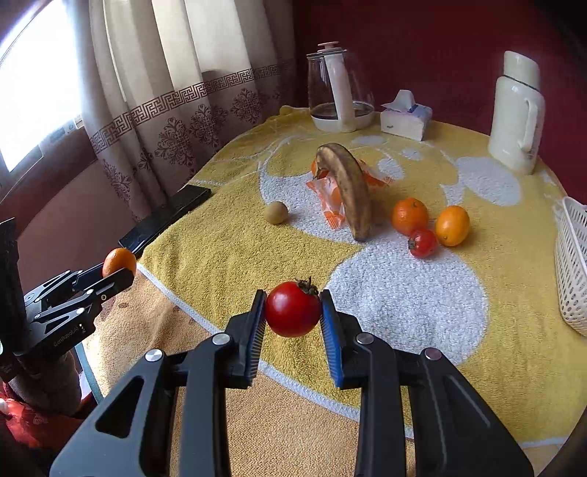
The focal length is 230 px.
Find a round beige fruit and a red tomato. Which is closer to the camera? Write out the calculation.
Round beige fruit: pixel (277, 211), depth ≈ 25.4 cm
Red tomato: pixel (292, 308), depth ≈ 10.3 cm
Comparison: 10.3 < 25.4
Closer: red tomato
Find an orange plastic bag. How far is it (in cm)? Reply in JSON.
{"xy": [328, 199], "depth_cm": 24.8}
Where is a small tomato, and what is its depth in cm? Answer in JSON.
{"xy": [423, 242], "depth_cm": 18.0}
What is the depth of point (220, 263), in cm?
23.3
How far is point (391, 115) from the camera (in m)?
0.37
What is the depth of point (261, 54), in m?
0.68
